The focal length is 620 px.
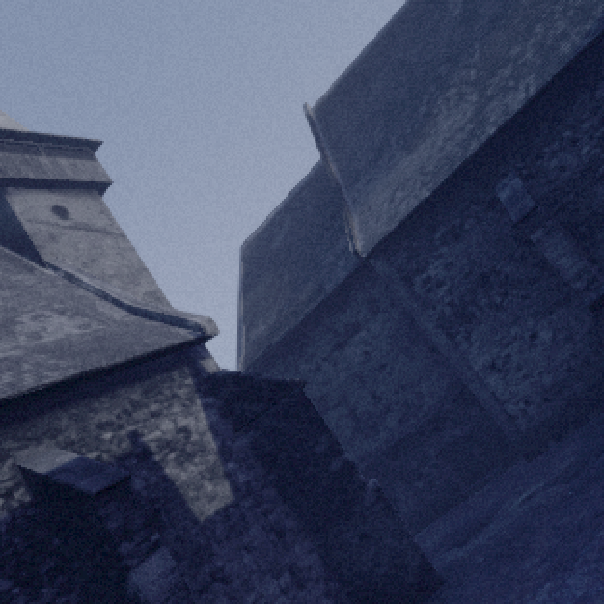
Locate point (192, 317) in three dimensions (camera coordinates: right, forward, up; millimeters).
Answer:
(-2384, 14328, -241)

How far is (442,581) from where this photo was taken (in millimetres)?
12692

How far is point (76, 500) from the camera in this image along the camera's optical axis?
31.7 ft

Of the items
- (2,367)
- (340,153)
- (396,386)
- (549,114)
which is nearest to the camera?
(2,367)

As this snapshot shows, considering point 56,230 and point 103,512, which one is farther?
point 56,230

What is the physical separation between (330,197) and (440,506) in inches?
403

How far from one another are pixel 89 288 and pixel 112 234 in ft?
11.3

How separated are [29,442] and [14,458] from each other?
35 cm

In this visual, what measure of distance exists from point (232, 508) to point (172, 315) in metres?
4.39

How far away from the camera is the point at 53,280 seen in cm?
1576

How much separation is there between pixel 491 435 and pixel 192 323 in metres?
9.05

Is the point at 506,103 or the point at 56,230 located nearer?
the point at 506,103

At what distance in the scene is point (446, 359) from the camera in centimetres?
1702

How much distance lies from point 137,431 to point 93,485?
7.99ft

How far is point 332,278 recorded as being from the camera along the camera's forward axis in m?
18.9

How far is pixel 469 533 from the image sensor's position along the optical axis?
1458 centimetres

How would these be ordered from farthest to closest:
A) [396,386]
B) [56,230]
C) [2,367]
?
1. [396,386]
2. [56,230]
3. [2,367]

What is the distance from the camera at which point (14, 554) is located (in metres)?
9.53

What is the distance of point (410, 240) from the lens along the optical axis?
17004 mm

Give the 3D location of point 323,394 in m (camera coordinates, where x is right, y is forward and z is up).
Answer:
(0.78, 20.10, -2.78)

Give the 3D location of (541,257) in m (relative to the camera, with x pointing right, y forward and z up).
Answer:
(6.14, 15.19, 1.17)

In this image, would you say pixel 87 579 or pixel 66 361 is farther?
pixel 66 361

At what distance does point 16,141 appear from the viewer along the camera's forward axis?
17.7 m
